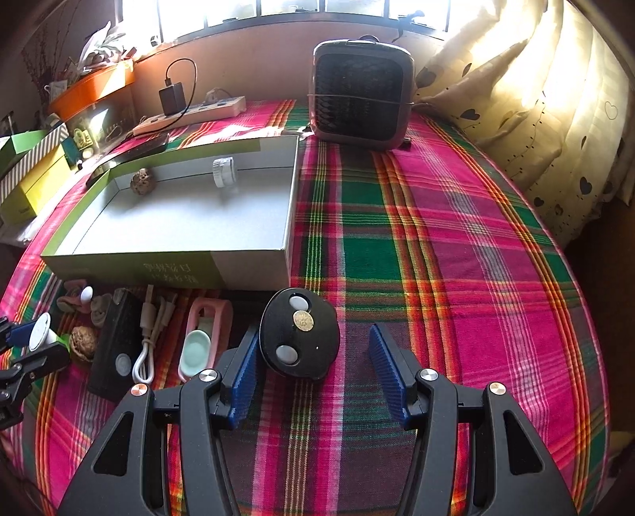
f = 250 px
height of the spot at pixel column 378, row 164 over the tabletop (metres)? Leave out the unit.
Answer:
0.000
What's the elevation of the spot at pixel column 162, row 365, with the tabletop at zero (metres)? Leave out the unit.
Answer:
0.000
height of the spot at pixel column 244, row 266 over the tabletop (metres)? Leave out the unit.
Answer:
0.026
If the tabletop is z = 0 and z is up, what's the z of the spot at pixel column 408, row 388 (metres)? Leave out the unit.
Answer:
0.042
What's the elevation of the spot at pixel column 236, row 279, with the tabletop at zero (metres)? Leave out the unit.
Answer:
0.016
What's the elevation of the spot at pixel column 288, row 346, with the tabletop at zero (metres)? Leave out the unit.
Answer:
0.020
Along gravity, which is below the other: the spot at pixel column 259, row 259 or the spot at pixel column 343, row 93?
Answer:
spot at pixel column 259, row 259
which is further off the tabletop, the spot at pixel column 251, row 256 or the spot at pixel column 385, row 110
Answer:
spot at pixel column 385, row 110
